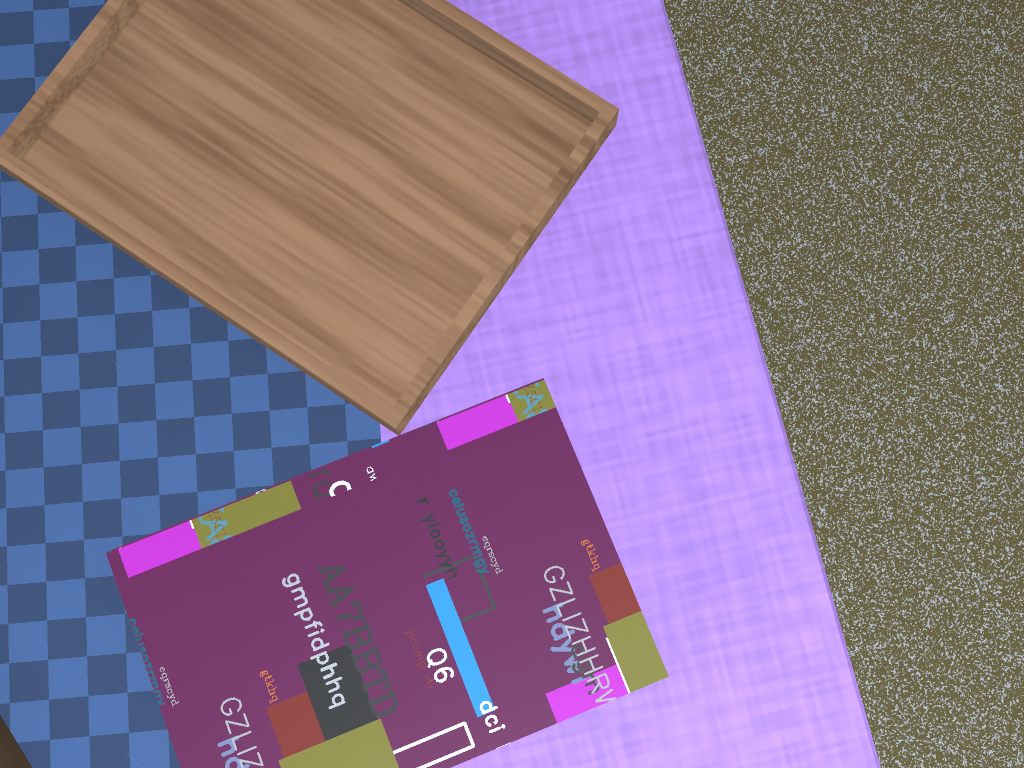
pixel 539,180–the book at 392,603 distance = 7.9 inches
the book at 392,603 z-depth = 24.7 inches
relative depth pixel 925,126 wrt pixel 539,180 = 35.1 inches
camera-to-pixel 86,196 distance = 26.4 inches
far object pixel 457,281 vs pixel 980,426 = pixel 980,426
